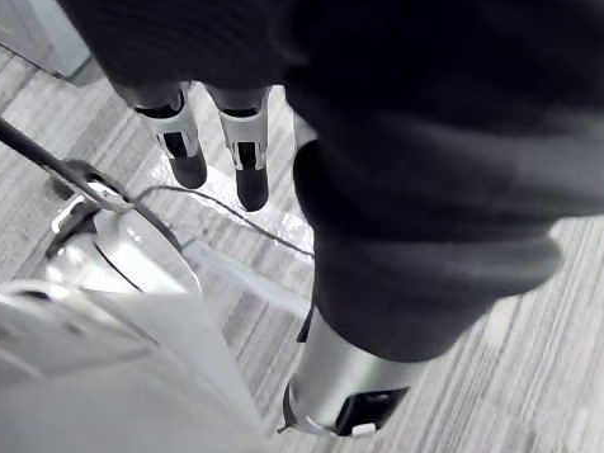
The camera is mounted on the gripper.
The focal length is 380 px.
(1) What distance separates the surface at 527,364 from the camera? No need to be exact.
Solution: 68 cm.
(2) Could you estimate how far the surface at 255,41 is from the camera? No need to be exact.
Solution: Approximately 7 cm.
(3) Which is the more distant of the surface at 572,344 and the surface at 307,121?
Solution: The surface at 572,344 is further away.
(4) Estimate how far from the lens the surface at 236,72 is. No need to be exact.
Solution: It's about 8 cm away.
